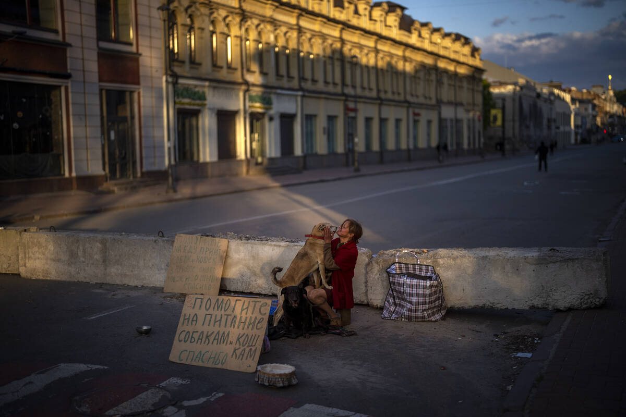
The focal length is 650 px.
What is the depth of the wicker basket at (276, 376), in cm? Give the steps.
Edges: (255, 378), (297, 378)
Actual size ≈ 33.6 cm
Size in pixels = 297 - 255 = 42 px
Depth = focal length * actual size / size in pixels = 650 * 33.6 / 42 = 520.0 cm
